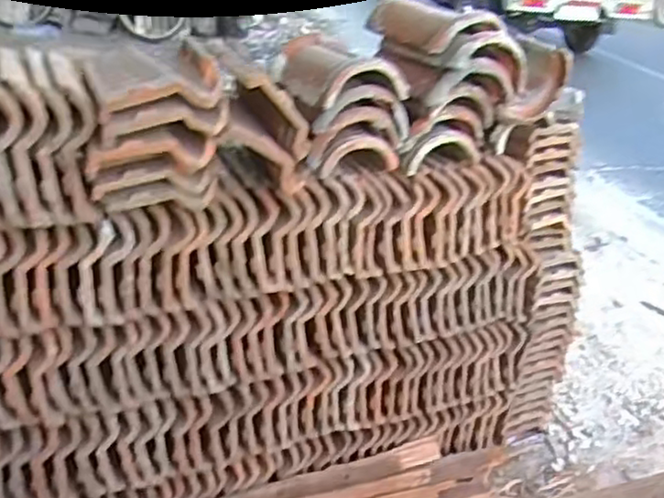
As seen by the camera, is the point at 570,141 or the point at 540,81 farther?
the point at 570,141

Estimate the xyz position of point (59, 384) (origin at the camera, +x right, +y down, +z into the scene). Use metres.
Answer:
(-0.541, 0.268, 1.369)

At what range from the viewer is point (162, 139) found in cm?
117.6

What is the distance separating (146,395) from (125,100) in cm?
66.4

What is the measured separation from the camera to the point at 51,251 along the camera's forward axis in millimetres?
1244

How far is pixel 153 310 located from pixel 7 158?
0.41 meters

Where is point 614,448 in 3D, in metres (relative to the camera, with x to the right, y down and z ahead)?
(0.877, 0.619, 2.145)

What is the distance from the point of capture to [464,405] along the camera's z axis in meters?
1.93

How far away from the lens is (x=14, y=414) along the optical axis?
53.29 inches

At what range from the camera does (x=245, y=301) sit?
1.46 metres

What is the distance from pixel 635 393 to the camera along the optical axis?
7.927ft

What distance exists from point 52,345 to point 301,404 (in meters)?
0.60

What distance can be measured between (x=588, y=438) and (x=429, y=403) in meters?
0.66

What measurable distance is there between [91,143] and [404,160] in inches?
26.29

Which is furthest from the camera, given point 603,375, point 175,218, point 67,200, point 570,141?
point 603,375

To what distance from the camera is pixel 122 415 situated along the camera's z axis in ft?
4.86

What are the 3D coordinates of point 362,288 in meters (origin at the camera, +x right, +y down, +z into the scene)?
(0.069, 0.091, 1.568)

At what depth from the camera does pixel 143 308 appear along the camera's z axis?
1367mm

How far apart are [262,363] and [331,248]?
0.31m

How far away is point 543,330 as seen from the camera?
194.4 cm

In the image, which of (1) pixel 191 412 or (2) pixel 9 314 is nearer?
(2) pixel 9 314

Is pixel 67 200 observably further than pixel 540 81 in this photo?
No

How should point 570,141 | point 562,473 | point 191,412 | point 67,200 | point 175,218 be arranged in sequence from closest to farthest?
point 67,200
point 175,218
point 191,412
point 570,141
point 562,473
